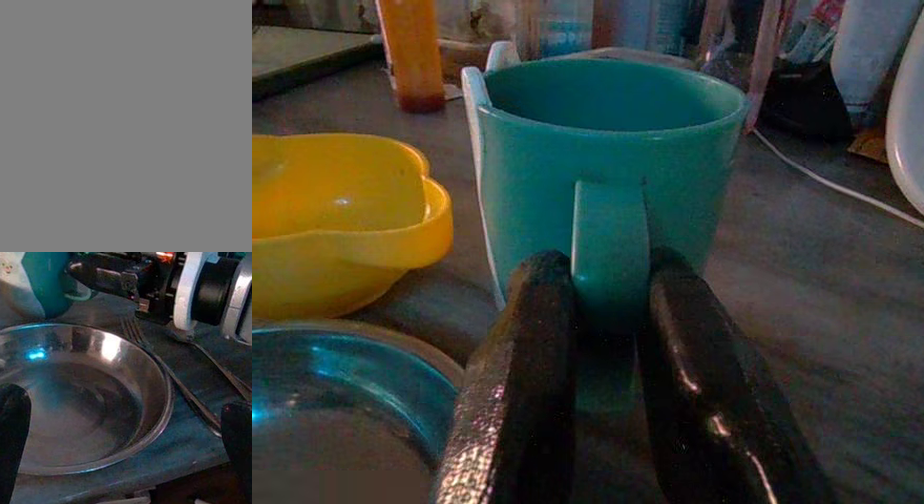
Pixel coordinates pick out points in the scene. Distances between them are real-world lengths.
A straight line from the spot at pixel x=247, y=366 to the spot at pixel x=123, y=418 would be 15.0cm long.
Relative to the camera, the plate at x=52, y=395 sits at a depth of 22.7cm.
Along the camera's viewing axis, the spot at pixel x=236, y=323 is 20.7cm out.
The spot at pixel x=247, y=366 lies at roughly 29.9cm from the camera.
